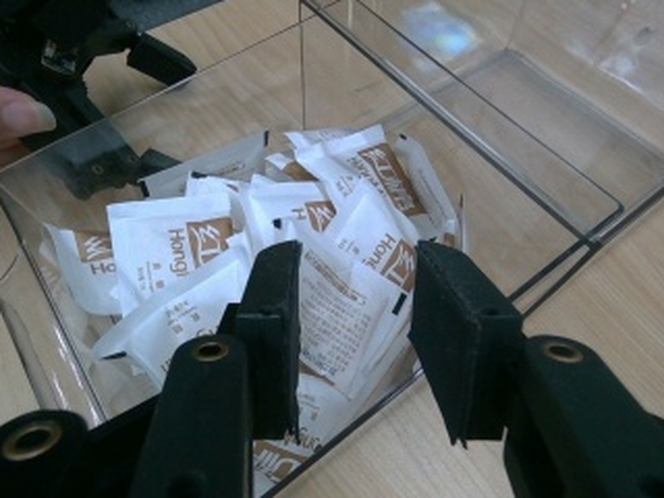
Query: The spot at pixel (x=200, y=113) vs the spot at pixel (x=65, y=328): how much deeper into the scene is the first? Give it in millimeters.
Result: 66
Query: What distance separates the spot at pixel (x=494, y=378) from the camera? Give it in millimeters.
Result: 75
Query: the camera and the spot at pixel (x=467, y=279) less than 50 mm apart? (yes/no)
Result: no
